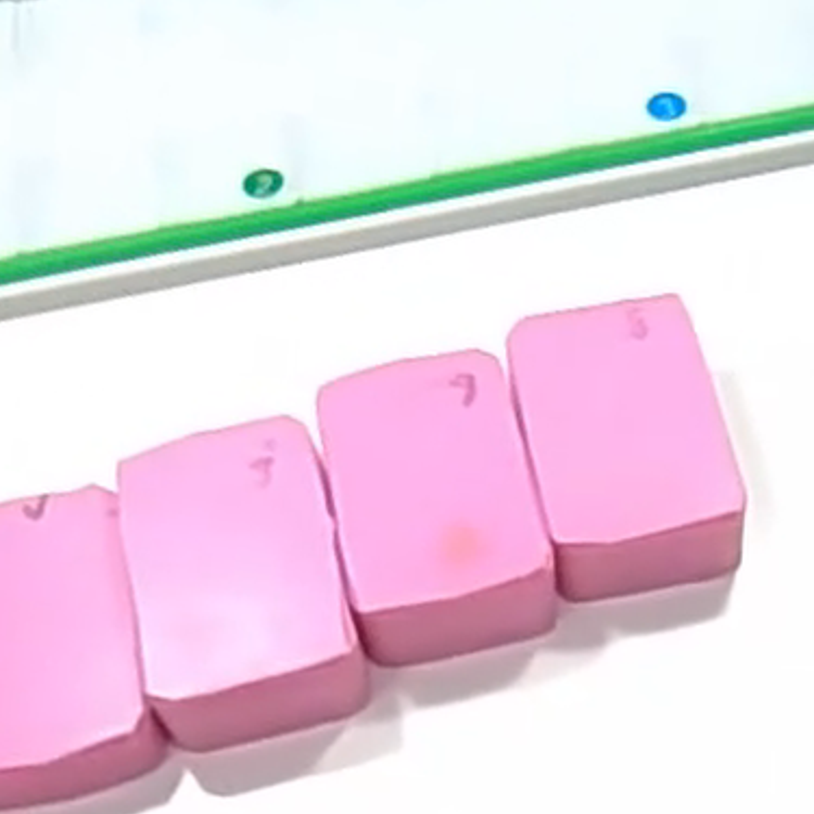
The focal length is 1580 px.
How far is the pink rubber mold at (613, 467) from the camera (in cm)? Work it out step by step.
Endpoints: (593, 305), (661, 590)
Real size ≈ 7.0 cm
Size in the image = sqrt((661 - 593)^2 + (590 - 305)^2) = 293 px
Depth = focal length * real size / size in the image = 1580 * 7.0 / 293 = 37.7 cm
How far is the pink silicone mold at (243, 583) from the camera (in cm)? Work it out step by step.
Endpoints: (199, 434), (271, 736)
Real size ≈ 7.1 cm
Size in the image = sqrt((271 - 199)^2 + (736 - 434)^2) = 310 px
Depth = focal length * real size / size in the image = 1580 * 7.1 / 310 = 36.2 cm
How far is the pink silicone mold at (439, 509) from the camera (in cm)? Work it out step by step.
Endpoints: (407, 359), (466, 654)
Real size ≈ 7.1 cm
Size in the image = sqrt((466 - 407)^2 + (654 - 359)^2) = 301 px
Depth = focal length * real size / size in the image = 1580 * 7.1 / 301 = 37.3 cm
